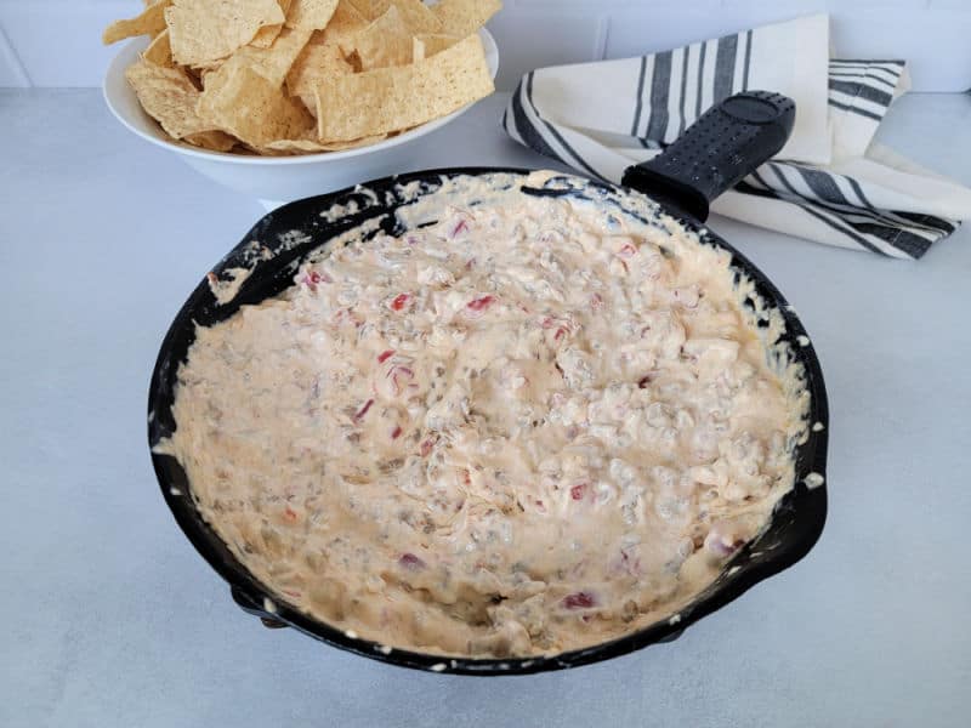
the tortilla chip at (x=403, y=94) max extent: 122 millimeters
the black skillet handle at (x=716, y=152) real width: 41 millimeters
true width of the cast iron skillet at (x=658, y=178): 331 millimeters
